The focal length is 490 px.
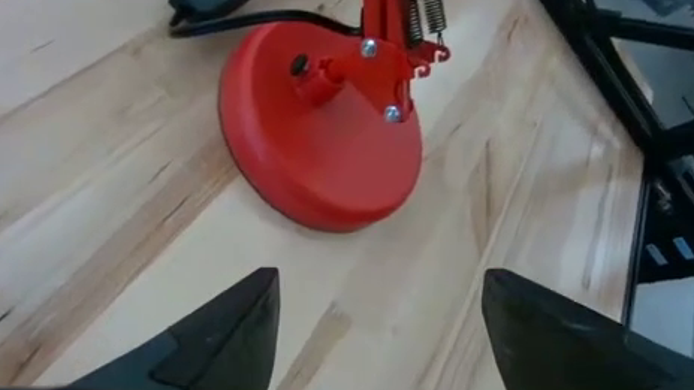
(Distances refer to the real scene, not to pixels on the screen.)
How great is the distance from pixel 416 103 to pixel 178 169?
21.5cm

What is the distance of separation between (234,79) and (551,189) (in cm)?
35.8

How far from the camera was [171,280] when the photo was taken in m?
0.238

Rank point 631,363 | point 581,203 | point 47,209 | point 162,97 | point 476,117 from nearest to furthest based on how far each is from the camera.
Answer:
point 631,363
point 47,209
point 162,97
point 476,117
point 581,203

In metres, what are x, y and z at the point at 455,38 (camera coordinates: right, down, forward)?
(0.104, -0.151, 0.470)

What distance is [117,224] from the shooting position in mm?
230

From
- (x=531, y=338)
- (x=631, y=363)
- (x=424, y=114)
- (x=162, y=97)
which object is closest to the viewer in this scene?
(x=631, y=363)

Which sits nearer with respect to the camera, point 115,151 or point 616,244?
point 115,151

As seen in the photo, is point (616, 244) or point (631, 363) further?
point (616, 244)

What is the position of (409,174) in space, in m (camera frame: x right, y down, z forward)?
(0.042, -0.014, 0.333)

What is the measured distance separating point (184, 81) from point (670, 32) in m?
0.596

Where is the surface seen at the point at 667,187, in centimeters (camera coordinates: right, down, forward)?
(47.3, -1.1, 71.7)

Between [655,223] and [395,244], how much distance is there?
60.8 centimetres

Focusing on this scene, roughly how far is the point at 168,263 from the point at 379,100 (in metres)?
0.140

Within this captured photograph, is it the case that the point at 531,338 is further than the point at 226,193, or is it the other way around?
the point at 226,193

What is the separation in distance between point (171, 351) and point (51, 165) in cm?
19.5

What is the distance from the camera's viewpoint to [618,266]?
1.781 ft

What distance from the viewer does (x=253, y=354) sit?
8.3 cm

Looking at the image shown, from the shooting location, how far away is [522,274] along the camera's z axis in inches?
16.68

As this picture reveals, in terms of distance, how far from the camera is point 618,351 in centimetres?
6.7

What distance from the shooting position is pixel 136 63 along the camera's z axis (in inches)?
10.30

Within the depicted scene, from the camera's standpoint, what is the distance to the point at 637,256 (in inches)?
23.04

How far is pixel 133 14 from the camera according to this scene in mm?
269
